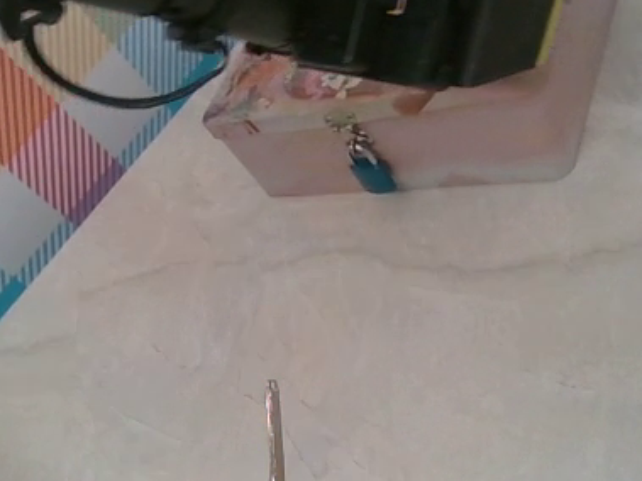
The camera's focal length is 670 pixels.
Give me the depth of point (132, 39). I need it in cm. That's 73.6 centimetres.
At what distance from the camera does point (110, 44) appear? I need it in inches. 28.4 inches from the camera.
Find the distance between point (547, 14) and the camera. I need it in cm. 25.6 centimetres from the camera.
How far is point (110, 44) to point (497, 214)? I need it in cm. Roughly 49.2 centimetres.
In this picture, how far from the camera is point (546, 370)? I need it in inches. Approximately 13.4 inches.
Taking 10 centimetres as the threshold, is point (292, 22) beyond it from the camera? yes
